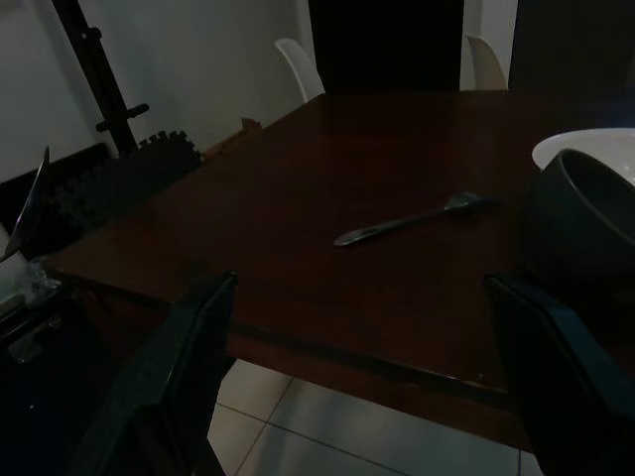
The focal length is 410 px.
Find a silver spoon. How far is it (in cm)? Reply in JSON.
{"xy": [466, 200], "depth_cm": 37.4}
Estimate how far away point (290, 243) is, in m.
0.37
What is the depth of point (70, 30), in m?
1.43
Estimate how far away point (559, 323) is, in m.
0.08
